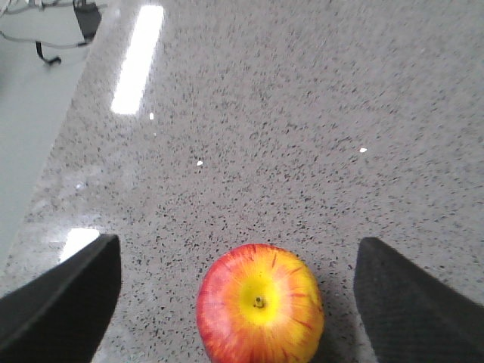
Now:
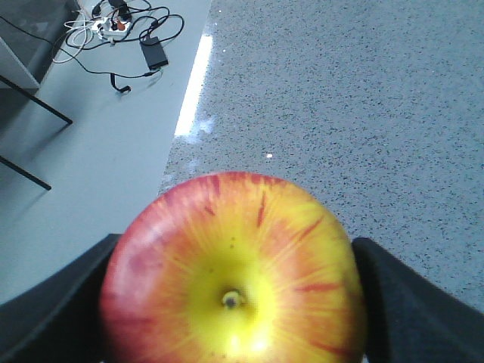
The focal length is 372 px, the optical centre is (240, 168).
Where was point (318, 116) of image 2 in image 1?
[271, 107]
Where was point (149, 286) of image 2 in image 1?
moved
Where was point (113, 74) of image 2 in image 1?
[39, 43]
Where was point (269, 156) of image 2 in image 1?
[200, 163]
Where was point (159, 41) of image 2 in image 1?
[97, 8]
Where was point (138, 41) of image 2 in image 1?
[72, 6]
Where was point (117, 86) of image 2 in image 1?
[45, 57]
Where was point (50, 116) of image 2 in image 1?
out of view
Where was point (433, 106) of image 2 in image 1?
[426, 96]
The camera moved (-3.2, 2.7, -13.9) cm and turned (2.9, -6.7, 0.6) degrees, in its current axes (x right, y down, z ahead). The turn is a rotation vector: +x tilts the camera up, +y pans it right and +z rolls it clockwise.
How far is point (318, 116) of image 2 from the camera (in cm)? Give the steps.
Same point in image 1: (271, 107)
Lens distortion: small
Corrected for the turn = (271, 107) rotated by (-2.9, 6.7, -0.6) degrees = (315, 125)
Shift in y = 125 - 116 = 9 px, too small to triangulate
Depth by eye ≈ 47.1 cm
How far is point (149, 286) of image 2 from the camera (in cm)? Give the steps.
Same point in image 1: it moved, so can't triangulate
Depth by eye ≈ 9.0 cm
